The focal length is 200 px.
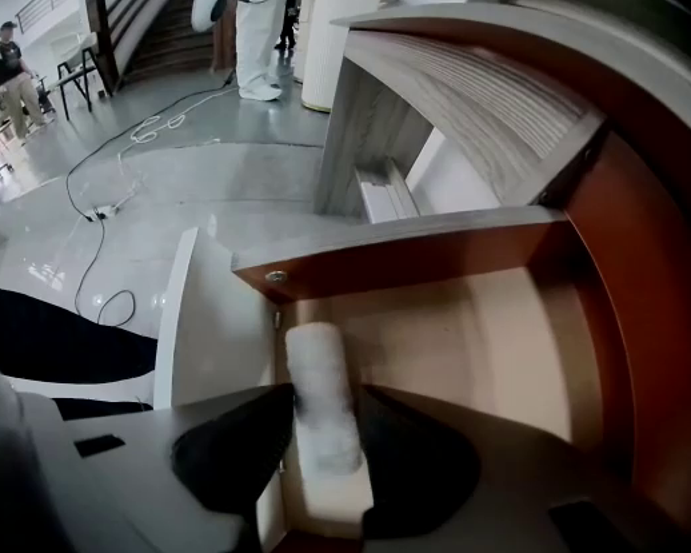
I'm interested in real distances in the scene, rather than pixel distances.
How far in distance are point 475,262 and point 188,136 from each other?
988 mm

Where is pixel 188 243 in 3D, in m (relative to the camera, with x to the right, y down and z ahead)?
(-0.069, -0.015, 0.074)

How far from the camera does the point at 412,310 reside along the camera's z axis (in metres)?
0.13

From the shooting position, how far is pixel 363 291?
0.458 ft

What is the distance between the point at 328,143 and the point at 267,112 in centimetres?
48.0

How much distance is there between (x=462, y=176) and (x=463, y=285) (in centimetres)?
49.4

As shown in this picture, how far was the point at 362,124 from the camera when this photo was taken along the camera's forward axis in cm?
55.2

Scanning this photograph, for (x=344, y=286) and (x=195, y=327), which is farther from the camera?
(x=344, y=286)

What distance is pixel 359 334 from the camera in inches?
5.13

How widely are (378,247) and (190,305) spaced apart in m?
0.09

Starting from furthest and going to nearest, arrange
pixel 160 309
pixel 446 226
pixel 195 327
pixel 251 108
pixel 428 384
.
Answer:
1. pixel 251 108
2. pixel 160 309
3. pixel 428 384
4. pixel 446 226
5. pixel 195 327

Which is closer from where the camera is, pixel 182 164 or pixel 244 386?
pixel 244 386

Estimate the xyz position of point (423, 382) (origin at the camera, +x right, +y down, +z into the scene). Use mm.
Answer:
(50, 65, 113)

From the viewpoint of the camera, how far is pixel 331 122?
53.8 centimetres

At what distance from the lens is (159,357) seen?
2.17 inches

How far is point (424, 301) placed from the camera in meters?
0.13

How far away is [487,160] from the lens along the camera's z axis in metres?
0.10

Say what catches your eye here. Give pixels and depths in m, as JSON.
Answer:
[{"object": "open desk drawer", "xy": [484, 335], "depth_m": 0.115}]
